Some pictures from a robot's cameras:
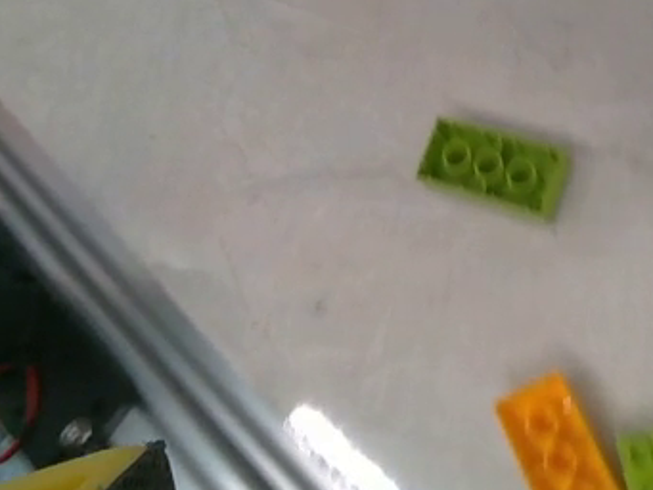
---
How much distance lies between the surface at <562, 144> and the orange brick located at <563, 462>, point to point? 0.141 m
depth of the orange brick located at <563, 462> 0.294 m
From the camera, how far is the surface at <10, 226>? 0.488 m
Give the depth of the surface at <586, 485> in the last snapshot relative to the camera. 0.286 m
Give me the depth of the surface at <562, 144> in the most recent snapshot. 0.338 m
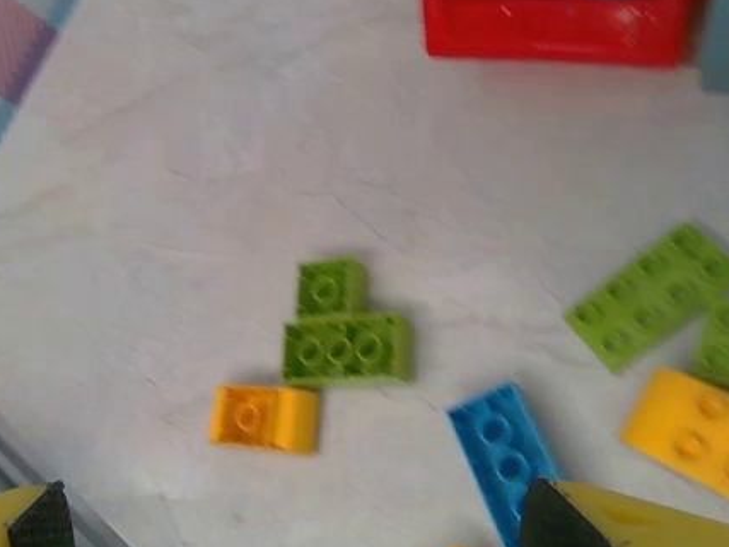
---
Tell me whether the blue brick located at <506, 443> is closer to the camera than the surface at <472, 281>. yes
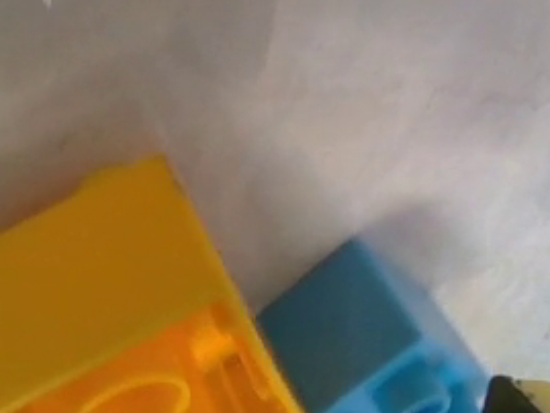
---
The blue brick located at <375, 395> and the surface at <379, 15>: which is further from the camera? the blue brick located at <375, 395>
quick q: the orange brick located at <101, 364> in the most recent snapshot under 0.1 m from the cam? yes
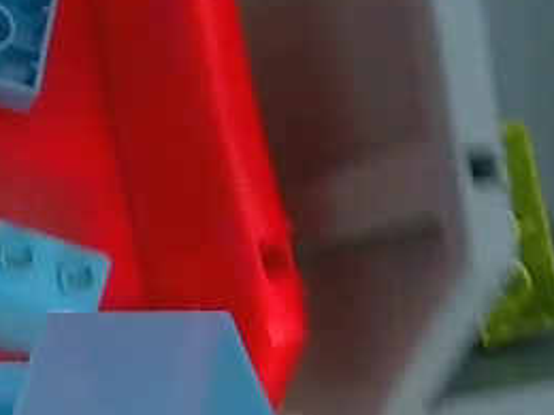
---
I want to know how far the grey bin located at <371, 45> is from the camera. 0.181 m
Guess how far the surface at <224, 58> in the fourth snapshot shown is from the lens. 0.183 m
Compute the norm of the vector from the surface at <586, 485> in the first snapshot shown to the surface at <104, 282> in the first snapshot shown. 0.286 m
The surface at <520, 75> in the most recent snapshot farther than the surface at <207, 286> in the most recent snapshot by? 0.112 m
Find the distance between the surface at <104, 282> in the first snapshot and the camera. 0.446 m
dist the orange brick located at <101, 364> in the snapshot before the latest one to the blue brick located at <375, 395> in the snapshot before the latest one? 0.050 m
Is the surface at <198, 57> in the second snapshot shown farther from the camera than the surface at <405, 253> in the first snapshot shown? yes
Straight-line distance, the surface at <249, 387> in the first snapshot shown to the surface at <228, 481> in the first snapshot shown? 0.046 m
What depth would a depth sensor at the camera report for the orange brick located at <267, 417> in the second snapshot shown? 0.339 m
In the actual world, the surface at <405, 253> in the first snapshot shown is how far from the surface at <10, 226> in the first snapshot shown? 0.263 m
